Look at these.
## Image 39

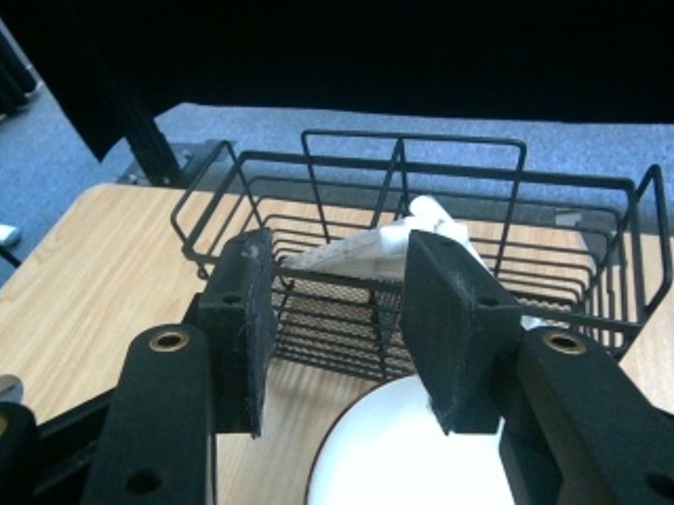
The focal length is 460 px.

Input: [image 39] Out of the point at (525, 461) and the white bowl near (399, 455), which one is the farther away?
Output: the white bowl near (399, 455)
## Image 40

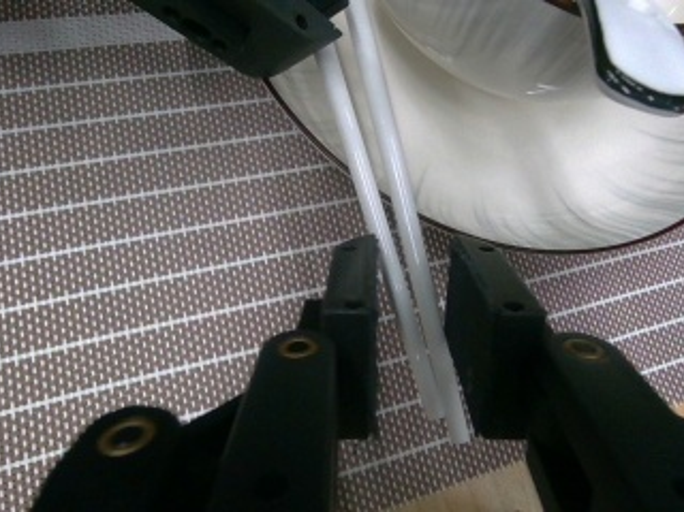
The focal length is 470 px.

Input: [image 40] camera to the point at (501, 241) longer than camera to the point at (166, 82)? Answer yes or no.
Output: no
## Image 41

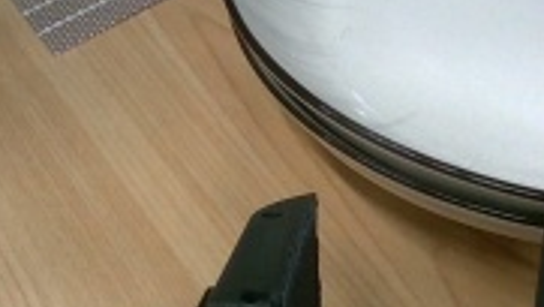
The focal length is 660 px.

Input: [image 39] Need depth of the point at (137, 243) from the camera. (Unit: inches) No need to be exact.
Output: around 17 in
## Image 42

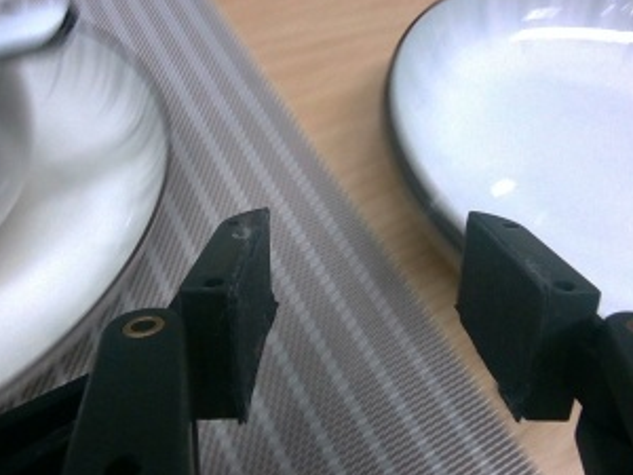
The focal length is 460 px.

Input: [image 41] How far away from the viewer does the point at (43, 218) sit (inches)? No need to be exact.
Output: around 7 in
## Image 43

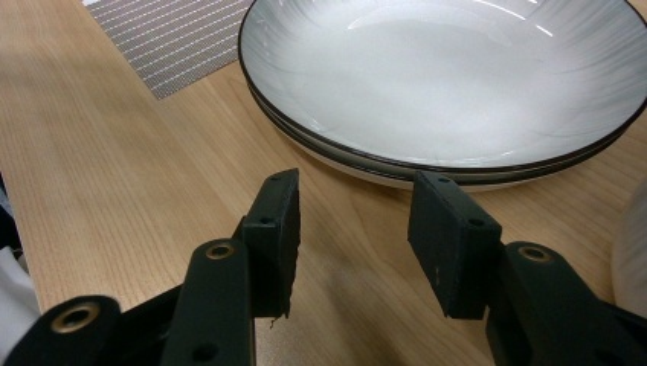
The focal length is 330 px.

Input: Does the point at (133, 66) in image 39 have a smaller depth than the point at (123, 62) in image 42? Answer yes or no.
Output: no
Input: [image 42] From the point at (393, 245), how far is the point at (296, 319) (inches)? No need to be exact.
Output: around 2 in
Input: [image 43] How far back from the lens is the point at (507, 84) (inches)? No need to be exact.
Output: around 6 in
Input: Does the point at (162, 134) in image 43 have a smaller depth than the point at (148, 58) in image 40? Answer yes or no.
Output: no
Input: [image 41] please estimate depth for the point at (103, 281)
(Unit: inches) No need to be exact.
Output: around 6 in
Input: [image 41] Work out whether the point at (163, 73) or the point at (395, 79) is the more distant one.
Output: the point at (163, 73)
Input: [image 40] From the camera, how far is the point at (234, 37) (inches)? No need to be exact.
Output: around 4 in
